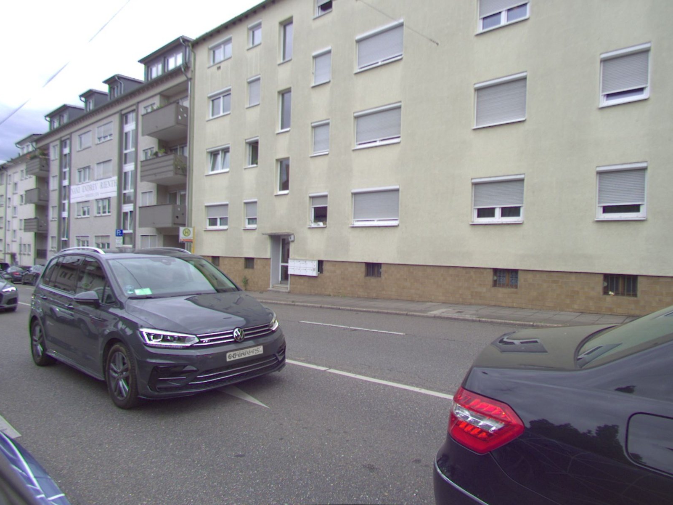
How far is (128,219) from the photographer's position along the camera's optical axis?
97.9 feet

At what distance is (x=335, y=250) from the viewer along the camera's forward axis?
16.7 metres

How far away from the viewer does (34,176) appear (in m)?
42.9

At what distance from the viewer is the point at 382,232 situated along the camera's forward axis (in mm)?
15219

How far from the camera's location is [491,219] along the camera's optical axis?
12691mm

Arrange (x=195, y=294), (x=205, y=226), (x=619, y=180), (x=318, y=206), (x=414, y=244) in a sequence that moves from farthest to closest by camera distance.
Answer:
1. (x=205, y=226)
2. (x=318, y=206)
3. (x=414, y=244)
4. (x=619, y=180)
5. (x=195, y=294)

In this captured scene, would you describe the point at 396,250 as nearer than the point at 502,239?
No

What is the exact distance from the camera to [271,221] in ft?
63.5

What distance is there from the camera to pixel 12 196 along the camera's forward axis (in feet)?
165

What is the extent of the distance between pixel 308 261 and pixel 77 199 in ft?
92.4

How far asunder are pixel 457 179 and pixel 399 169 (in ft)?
7.46

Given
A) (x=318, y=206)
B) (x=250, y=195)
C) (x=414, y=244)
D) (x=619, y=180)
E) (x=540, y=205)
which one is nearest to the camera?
(x=619, y=180)

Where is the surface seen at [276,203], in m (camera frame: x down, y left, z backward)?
(-2.13, 2.68, -19.11)

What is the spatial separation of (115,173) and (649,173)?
31932 mm

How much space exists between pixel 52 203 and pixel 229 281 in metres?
43.0

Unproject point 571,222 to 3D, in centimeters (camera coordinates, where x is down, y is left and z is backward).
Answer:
(-77, -636, -1106)

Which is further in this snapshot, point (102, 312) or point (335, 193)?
point (335, 193)

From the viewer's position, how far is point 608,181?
1063 centimetres

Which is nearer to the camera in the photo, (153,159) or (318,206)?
(318,206)

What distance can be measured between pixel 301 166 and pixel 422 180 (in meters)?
6.08

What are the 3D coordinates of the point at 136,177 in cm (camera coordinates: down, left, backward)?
(-490, 1337, -2876)

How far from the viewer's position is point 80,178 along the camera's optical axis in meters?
36.7

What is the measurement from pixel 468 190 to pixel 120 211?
2625cm
